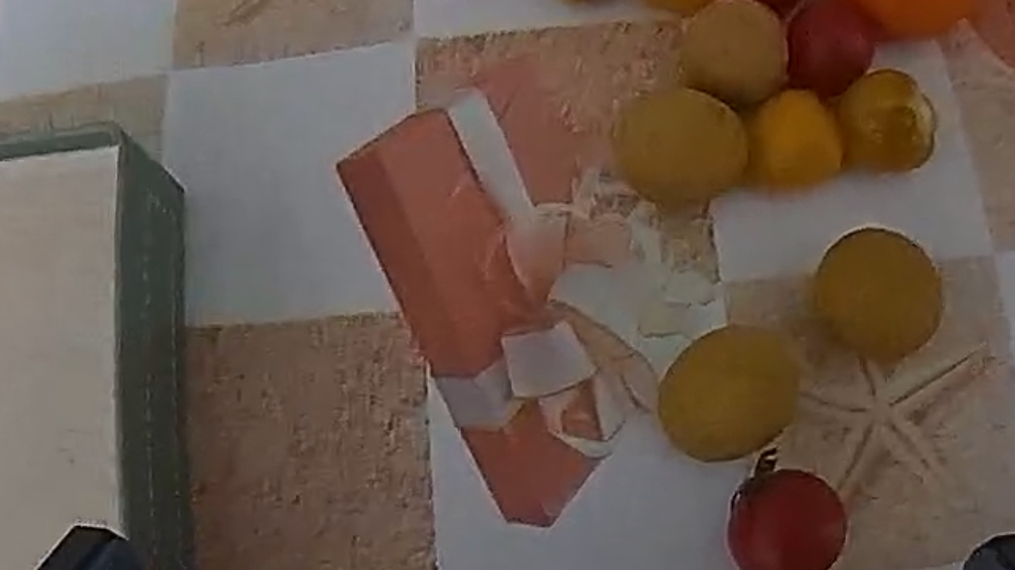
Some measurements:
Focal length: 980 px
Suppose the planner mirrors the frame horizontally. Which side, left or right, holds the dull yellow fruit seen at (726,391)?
left
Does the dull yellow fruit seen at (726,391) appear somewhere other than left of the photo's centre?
yes
